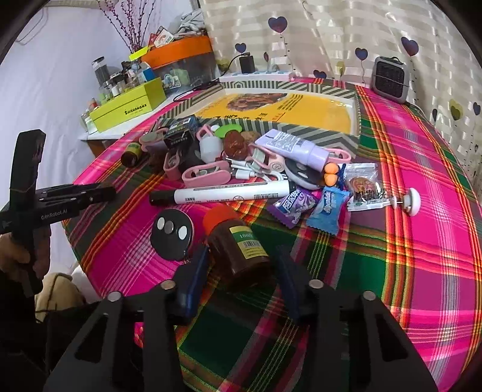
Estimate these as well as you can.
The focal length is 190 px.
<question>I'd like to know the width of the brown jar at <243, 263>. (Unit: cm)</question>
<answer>2.9</answer>
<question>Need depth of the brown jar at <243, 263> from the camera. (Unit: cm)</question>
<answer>9.6</answer>
